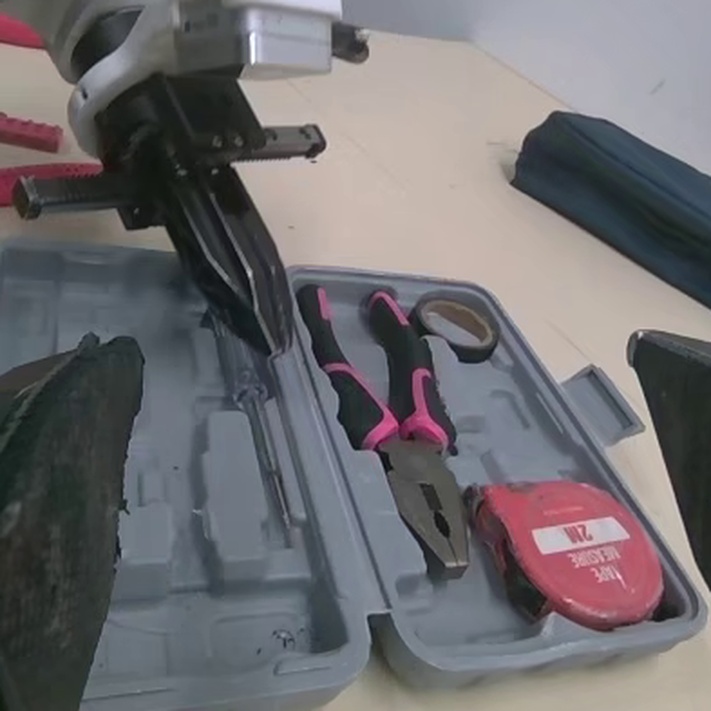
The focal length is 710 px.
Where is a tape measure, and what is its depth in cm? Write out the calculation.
Pixel: (576, 556)
Endpoints: (494, 560), (655, 551)
Span in pixels = sqrt((655 - 494)**2 + (560 - 551)**2) = 161 px
Real span ~ 5.6 cm
Distance from the camera = focal length * real span / span in pixels = 710 * 5.6 / 161 = 24.7 cm
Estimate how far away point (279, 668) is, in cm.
17.9
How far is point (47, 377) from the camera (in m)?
0.077
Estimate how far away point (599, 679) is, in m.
0.221
